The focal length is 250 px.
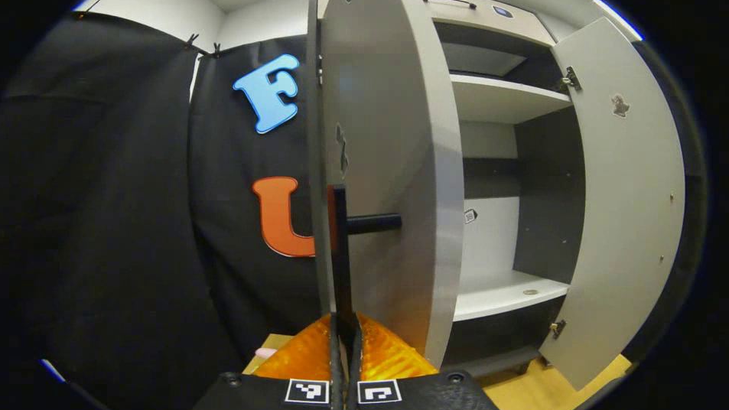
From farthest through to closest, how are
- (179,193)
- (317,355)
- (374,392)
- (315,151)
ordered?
(179,193)
(315,151)
(317,355)
(374,392)

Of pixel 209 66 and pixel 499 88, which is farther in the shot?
pixel 209 66

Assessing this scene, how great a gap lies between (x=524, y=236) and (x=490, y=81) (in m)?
0.45

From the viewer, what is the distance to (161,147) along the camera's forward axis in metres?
0.58

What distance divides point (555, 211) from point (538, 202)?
0.233 ft

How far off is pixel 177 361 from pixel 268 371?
925mm

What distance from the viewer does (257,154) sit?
0.76 m

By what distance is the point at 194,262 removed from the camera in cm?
69.9

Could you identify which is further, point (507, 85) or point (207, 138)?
point (207, 138)

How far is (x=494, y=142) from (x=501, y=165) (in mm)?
71

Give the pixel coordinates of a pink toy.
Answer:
(265, 353)

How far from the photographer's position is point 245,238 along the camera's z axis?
76.9 centimetres

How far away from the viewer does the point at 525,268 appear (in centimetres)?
52.2

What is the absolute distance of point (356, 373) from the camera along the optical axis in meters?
0.07

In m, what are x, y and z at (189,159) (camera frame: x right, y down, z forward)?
(-0.642, -0.198, 0.722)

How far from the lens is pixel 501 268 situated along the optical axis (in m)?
0.59

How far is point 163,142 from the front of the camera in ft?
1.94

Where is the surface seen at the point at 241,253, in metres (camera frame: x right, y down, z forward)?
(-0.433, 0.194, 0.771)
